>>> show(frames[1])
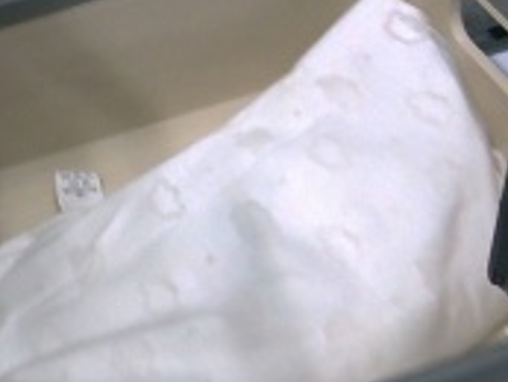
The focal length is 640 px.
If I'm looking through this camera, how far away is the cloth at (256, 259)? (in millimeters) 227 millimeters or so.
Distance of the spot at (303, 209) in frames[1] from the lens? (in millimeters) 234 millimeters, roughly.
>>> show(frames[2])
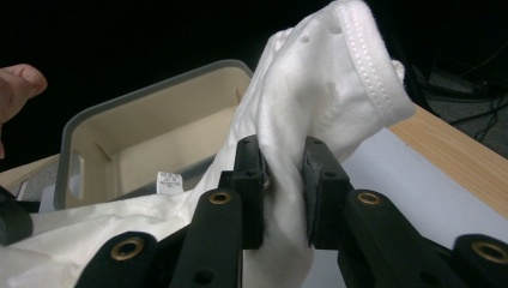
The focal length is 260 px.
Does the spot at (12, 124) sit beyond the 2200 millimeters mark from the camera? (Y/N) N
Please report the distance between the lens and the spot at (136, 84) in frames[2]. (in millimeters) Its depth is about 1071 millimeters.
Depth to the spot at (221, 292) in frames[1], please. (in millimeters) Its depth is about 223 millimeters.
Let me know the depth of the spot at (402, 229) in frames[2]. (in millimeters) The camera is 58 millimeters from the spot at (402, 229) in frames[2].
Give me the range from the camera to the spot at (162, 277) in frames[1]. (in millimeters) Approximately 232 millimeters.
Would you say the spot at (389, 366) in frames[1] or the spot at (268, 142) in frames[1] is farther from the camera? It's the spot at (268, 142) in frames[1].
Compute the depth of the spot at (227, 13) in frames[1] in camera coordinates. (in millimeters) It's 279 millimeters away.
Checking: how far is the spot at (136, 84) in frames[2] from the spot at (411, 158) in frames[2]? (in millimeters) Close to 1041 millimeters.
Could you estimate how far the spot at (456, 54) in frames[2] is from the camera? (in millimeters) The spot at (456, 54) in frames[2] sits about 1178 millimeters away.
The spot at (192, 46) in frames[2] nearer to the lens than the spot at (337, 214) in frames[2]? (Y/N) N
